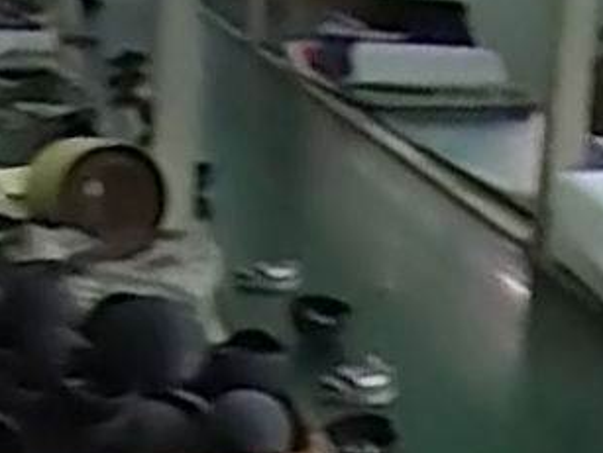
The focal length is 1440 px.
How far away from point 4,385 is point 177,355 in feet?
0.40

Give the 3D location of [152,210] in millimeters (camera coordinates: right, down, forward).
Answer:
(-180, -18, 1768)

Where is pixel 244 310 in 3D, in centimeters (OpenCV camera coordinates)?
(-5.8, 8.7, 148.7)

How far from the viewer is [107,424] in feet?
3.22

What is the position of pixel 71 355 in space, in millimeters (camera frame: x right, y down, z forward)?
(-161, 91, 1019)

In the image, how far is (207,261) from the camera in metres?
1.49

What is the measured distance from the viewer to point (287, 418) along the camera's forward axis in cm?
99.9

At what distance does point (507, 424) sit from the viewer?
154.4 centimetres

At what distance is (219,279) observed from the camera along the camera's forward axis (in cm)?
150.0

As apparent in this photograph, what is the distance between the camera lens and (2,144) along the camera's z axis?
8.482ft

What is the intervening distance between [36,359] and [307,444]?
0.635ft

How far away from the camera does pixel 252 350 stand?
110.7 cm

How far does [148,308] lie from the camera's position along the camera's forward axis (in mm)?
1070

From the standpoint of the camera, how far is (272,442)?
99.2 centimetres

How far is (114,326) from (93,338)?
20 millimetres

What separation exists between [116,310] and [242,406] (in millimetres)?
148
